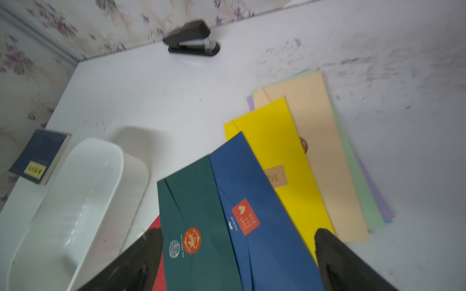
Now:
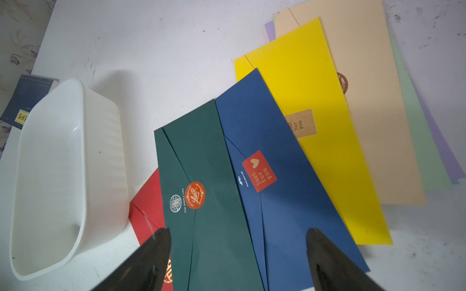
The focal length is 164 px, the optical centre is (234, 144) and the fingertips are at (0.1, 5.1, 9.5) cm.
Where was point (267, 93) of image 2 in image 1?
[249, 151]
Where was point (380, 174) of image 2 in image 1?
[337, 217]
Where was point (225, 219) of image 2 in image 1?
[218, 262]
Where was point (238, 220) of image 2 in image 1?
[229, 262]
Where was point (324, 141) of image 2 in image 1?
[294, 191]
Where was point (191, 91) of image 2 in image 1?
[190, 147]
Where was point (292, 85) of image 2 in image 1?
[268, 146]
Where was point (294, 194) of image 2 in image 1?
[273, 235]
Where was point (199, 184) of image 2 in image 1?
[195, 230]
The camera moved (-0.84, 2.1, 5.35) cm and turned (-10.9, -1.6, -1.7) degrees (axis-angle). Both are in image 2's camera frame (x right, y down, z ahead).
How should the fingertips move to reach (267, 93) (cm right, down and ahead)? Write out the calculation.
Match in image 1: (249, 151)
Lens distortion: small, but non-square pixels can throw off triangulation
Estimated depth ≈ 20.0 cm
Right of the camera ≈ 4.0 cm
Down from the camera ≈ -5.9 cm
Offset = (right, down, depth) - fingertips = (4.0, -5.9, 20.0) - (0.1, 5.1, 9.5) = (3.9, -11.0, 10.5) cm
Would closing now pinch that exact spot? no
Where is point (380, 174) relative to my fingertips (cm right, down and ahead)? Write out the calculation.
Match in image 1: (337, 217)
Lens distortion: small
With the camera's turn undone = (337, 217) rotated by (10.9, 1.6, 1.7) degrees = (335, 186)
Parallax in x = 335 - 380 = -45 px
Pixels from centre = 335 - 234 = 101 px
Depth = (focal length × move right - pixels from centre × move ahead) / parallax = (164 × (-0.84) - 101 × 5.35) / (-45) = (-137.76 - 540.35) / (-45) = -678.11 / (-45) = 15.1 cm
Right of the camera ≈ 13.5 cm
Down from the camera ≈ 2.6 cm
Offset = (right, down, depth) - fingertips = (13.5, 2.6, 15.1) - (0.1, 5.1, 9.5) = (13.4, -2.5, 5.6) cm
Would closing now pinch that exact spot? no
